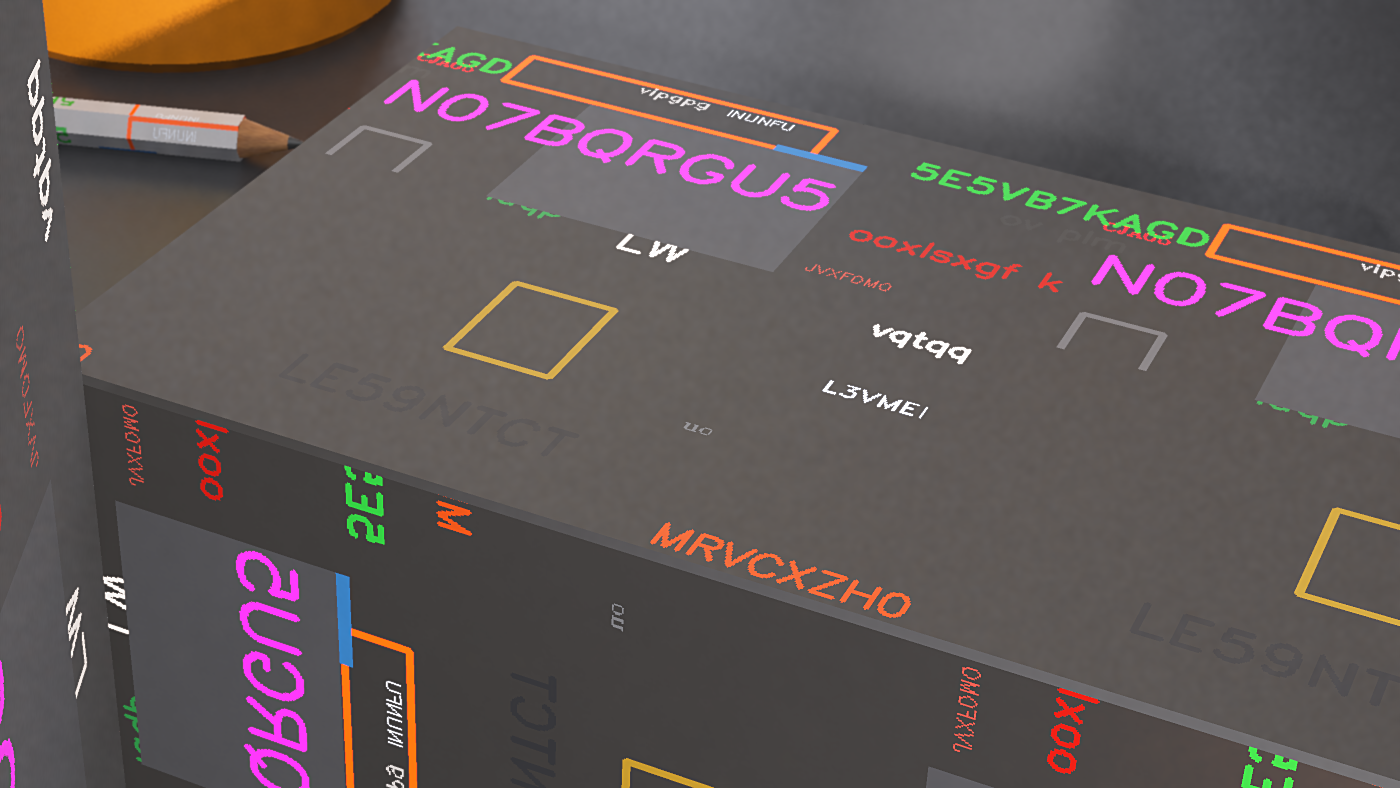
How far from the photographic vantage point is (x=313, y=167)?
35.7 centimetres

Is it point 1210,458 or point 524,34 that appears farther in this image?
point 524,34

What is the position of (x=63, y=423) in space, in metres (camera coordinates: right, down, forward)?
(-0.073, 0.003, 0.300)

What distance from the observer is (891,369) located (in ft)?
1.05

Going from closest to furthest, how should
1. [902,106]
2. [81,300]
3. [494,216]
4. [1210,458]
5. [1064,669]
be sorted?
1. [1064,669]
2. [1210,458]
3. [494,216]
4. [81,300]
5. [902,106]

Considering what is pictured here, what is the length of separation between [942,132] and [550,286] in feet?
0.79

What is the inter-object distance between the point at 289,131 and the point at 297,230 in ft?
0.69

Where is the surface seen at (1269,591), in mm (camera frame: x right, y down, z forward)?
(62, 21, 284)

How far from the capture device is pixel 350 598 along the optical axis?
0.31 m

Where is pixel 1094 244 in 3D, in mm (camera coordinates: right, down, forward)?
(52, -20, 348)

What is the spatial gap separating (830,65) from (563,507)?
0.31 m

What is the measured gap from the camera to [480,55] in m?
0.39

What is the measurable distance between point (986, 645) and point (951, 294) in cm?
7.2

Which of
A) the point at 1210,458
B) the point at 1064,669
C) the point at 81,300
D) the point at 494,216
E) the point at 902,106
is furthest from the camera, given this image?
the point at 902,106

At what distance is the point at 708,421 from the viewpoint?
308 millimetres

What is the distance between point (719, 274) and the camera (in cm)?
33.7

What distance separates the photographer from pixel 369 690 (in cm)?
31.6

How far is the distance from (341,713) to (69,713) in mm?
33

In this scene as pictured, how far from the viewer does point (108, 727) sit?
332 millimetres

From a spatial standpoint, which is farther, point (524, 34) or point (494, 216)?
point (524, 34)

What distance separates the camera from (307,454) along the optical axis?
0.30 meters

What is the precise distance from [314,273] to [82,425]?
0.04 meters
